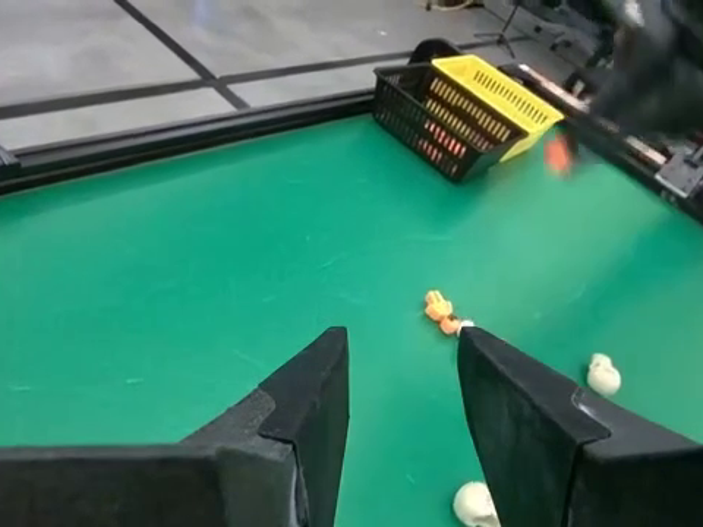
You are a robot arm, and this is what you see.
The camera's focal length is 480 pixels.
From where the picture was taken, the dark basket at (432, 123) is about 47.9 centimeters away.
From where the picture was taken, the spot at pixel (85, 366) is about 24.7 centimeters away.
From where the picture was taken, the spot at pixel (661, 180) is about 65.5 centimeters away.
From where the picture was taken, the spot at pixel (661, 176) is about 66.3 centimeters away.
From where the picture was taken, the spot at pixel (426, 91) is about 56.5 centimeters away.
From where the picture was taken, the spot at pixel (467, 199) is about 48.0 centimeters away.
